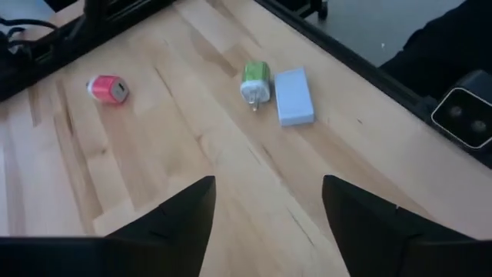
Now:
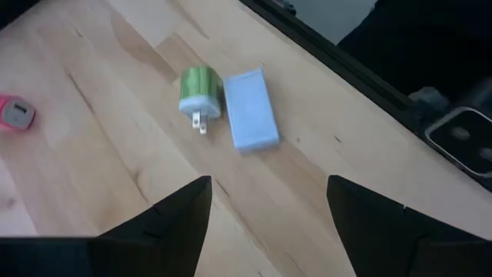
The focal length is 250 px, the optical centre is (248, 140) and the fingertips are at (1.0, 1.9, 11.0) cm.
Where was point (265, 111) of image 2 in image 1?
[305, 95]
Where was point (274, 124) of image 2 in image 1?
[311, 105]
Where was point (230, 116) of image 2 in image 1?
[277, 98]
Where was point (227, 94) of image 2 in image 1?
[276, 83]
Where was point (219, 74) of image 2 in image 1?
[271, 69]
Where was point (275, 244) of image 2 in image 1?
[305, 194]
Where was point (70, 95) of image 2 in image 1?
[155, 82]
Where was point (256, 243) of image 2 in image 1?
[289, 191]
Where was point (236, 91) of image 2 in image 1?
[283, 82]
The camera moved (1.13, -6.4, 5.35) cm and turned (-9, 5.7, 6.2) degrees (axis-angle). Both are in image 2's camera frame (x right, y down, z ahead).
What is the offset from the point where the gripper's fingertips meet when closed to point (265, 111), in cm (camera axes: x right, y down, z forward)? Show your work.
Match in image 1: (305, 95)
Lens distortion: small
Without the rotation = (305, 95) rotated by (9, -5.7, -6.2) degrees = (274, 49)
Shift in y = 49 - 111 = -62 px
Pixels from centre = 49 - 140 = -91 px
Depth = (focal length × move down - pixels from centre × move ahead) / shift = (250 × (-6.4) - (-91) × 5.35) / (-62) = (-1600 - (-486.85)) / (-62) = -1113.15 / (-62) = 18.0 cm
Right of the camera = (x - centre x) × depth / focal length = (265 - 248) × 18.0 / 250 = 1.2 cm
Down from the camera = (y - centre y) × depth / focal length = (111 - 140) × 18.0 / 250 = -2.1 cm
Offset = (right, down, depth) - fingertips = (1.2, -2.1, 18.0) - (1.0, 1.9, 11.0) = (0.2, -4.0, 7.0) cm
If I closed now, would that point be between the fingertips? no
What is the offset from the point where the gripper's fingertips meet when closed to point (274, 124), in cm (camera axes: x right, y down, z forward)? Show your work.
Match in image 1: (311, 105)
Lens distortion: small
Without the rotation = (311, 105) rotated by (9, -5.7, -6.2) degrees = (281, 59)
Shift in y = 59 - 124 = -65 px
Pixels from centre = 59 - 140 = -81 px
Depth = (focal length × move down - pixels from centre × move ahead) / shift = (250 × (-6.4) - (-81) × 5.35) / (-65) = (-1600 - (-433.35)) / (-65) = -1166.65 / (-65) = 17.9 cm
Right of the camera = (x - centre x) × depth / focal length = (274 - 248) × 17.9 / 250 = 1.9 cm
Down from the camera = (y - centre y) × depth / focal length = (124 - 140) × 17.9 / 250 = -1.1 cm
Offset = (right, down, depth) - fingertips = (1.9, -1.1, 17.9) - (1.0, 1.9, 11.0) = (0.9, -3.0, 6.9) cm
If I closed now, would that point be between the fingertips? no
